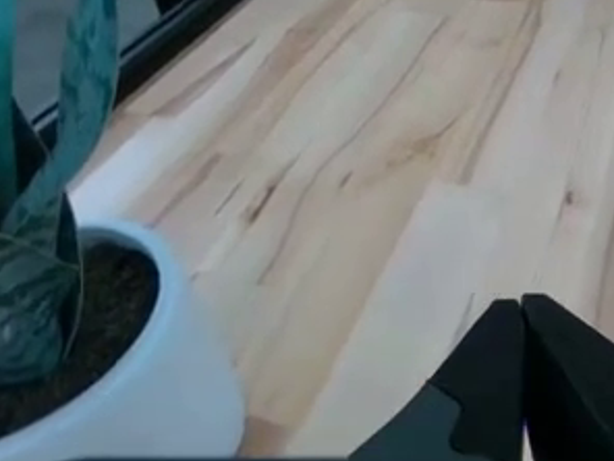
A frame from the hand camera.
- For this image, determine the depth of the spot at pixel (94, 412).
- 7.8 inches
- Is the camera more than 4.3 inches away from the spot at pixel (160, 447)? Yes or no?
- yes
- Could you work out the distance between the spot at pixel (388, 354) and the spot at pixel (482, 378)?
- 7.9 inches
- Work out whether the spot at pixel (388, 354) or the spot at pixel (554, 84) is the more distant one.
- the spot at pixel (554, 84)
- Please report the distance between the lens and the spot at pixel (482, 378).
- 2.9 inches
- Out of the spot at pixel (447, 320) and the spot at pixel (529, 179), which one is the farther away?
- the spot at pixel (529, 179)
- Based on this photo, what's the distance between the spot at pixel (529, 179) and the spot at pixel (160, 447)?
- 8.3 inches
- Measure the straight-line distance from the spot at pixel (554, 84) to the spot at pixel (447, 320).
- 7.5 inches
